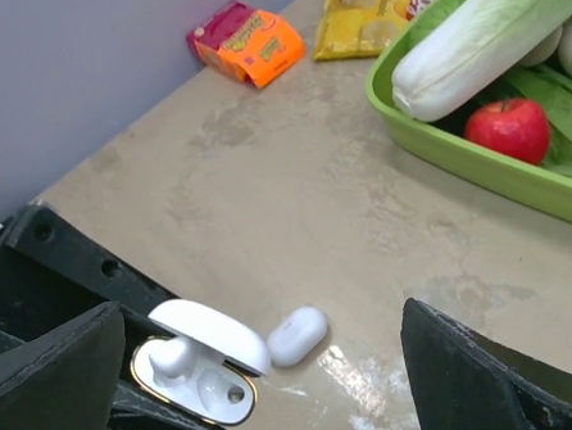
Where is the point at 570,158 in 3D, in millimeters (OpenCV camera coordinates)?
(273, -54, 498)

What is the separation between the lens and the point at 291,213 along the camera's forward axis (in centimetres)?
58.5

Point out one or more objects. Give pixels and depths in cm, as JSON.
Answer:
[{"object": "case", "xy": [199, 378], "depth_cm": 19.7}]

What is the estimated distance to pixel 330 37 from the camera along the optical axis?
28.91 inches

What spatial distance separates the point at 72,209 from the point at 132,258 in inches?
5.71

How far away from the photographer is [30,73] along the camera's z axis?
66.9 centimetres

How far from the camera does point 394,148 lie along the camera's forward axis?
0.61 m

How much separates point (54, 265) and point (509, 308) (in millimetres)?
398

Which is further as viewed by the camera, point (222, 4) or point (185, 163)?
point (222, 4)

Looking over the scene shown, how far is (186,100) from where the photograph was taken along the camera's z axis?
0.76 metres

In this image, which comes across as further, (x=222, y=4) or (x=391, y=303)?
(x=222, y=4)

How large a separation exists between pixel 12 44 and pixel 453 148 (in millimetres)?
551

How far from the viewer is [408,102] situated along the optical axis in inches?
19.56

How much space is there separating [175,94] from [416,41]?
37.0cm

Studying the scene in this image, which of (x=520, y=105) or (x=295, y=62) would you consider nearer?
(x=520, y=105)

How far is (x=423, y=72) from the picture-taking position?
0.48 meters

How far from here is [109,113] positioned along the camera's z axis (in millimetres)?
775

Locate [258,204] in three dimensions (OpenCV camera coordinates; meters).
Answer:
(-0.033, -0.012, 0.605)
